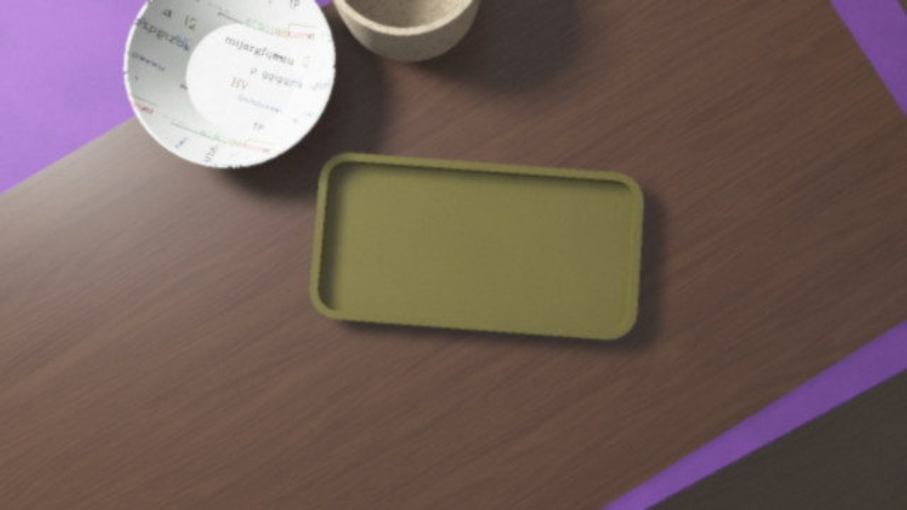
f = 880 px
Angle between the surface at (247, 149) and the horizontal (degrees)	46
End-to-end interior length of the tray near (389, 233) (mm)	215
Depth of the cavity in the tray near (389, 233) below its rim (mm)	11
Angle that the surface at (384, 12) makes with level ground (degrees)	0
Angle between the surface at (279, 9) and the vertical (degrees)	45
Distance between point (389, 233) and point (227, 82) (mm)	158
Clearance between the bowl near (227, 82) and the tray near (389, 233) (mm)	30
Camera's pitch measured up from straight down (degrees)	5
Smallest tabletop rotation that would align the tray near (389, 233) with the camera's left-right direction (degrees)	4
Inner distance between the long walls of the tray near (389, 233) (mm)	105
